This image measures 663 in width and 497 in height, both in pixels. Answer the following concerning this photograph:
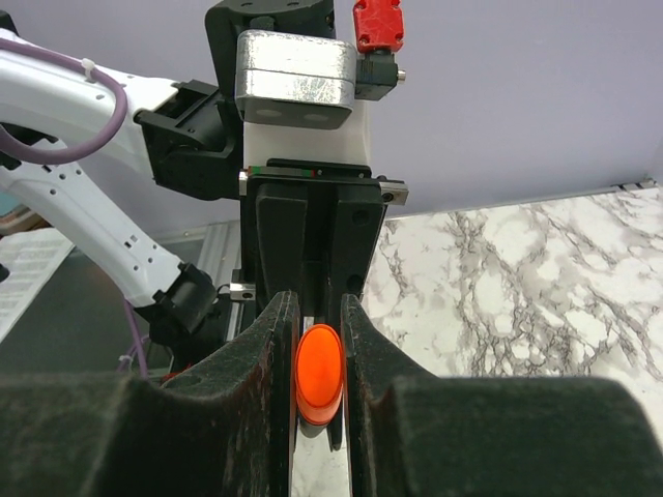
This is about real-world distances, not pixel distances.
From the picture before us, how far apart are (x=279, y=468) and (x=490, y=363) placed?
18.95 inches

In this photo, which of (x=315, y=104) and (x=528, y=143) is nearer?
(x=315, y=104)

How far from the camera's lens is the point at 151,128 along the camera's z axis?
0.268 meters

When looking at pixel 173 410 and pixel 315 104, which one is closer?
pixel 173 410

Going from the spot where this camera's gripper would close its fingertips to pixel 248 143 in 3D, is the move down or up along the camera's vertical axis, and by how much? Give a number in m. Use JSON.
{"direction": "up", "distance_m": 0.068}

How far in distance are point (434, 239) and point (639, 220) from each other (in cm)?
33.1

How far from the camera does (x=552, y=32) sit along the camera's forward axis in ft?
1.919

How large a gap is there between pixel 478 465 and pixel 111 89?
1.111ft

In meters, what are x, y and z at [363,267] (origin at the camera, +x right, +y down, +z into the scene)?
(0.013, 0.008, 0.191)

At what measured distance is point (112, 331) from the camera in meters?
0.632

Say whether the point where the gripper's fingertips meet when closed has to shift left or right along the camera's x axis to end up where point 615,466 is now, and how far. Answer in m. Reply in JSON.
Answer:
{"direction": "right", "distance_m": 0.026}

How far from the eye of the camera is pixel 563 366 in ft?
1.616

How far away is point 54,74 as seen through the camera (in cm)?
29.5

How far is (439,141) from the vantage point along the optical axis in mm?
694

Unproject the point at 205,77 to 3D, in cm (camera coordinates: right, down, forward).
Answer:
(-19.5, -26.4, 61.0)

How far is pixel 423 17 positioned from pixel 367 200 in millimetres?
509

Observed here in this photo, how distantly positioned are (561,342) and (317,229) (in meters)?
0.458

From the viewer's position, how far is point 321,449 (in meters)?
0.463

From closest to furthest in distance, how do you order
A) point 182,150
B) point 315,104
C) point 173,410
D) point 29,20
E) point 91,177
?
point 173,410
point 315,104
point 182,150
point 29,20
point 91,177

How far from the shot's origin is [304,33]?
0.205 meters

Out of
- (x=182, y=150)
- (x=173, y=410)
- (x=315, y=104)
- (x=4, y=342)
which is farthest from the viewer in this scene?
(x=4, y=342)

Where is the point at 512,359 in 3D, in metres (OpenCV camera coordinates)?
(0.223, 0.136, 0.508)

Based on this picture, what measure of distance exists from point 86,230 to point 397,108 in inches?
18.79

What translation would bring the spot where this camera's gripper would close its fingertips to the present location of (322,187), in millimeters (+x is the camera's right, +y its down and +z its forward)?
(1, -48, 32)

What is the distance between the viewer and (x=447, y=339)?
544mm

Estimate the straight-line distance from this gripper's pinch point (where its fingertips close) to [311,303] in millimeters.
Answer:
51

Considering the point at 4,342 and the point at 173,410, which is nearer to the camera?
the point at 173,410
